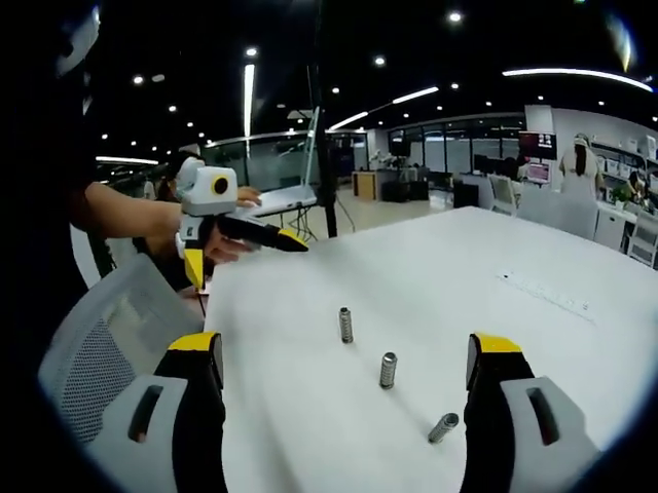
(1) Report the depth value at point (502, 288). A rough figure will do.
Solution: Approximately 13 inches
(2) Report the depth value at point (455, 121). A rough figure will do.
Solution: Approximately 174 inches
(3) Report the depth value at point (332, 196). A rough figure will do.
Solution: Approximately 30 inches
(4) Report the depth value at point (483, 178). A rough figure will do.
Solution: Approximately 141 inches
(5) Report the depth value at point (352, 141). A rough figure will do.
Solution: Approximately 216 inches
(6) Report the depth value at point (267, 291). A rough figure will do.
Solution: Approximately 17 inches
